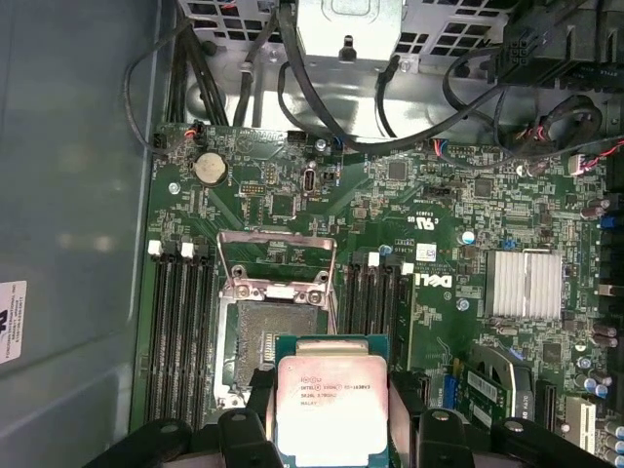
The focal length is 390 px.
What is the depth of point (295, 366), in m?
0.14
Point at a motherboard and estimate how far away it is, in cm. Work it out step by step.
Location: (464, 265)
Edges: (143, 275), (597, 304)
Apparent size = √((597 - 143)² + (304 - 275)²) = 455 px
Actual size ≈ 30.3 cm
Depth = focal length × actual size / apparent size = 390 × 30.3 / 455 = 26.0 cm
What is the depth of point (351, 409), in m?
0.14
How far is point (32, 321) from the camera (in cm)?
15.8
